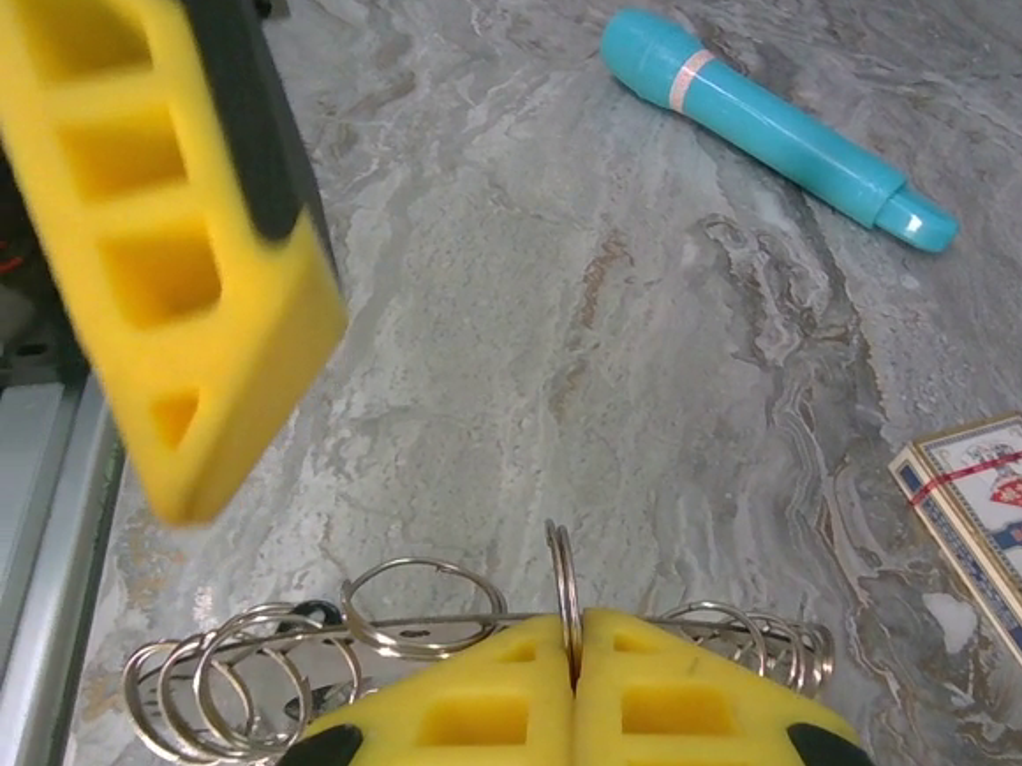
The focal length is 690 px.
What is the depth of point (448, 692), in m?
0.07
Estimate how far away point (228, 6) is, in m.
0.07
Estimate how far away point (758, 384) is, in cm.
30.5
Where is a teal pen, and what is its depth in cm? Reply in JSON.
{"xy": [652, 53], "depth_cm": 40.3}
